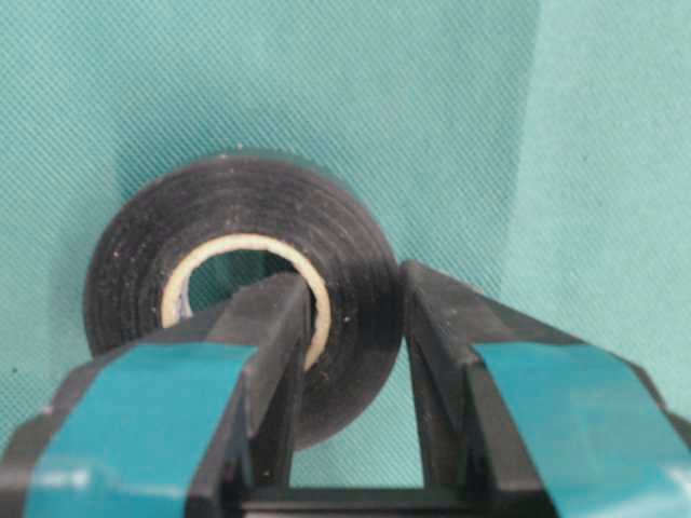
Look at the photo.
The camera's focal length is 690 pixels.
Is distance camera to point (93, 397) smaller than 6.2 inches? Yep.
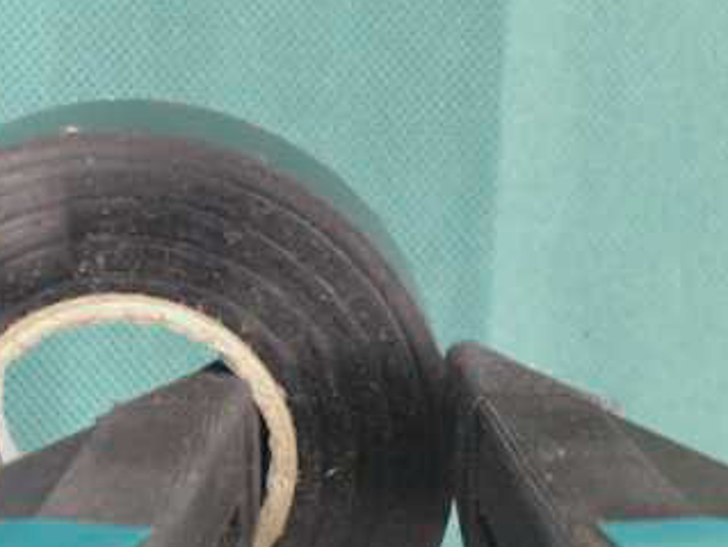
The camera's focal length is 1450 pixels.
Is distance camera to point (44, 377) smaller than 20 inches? Yep.
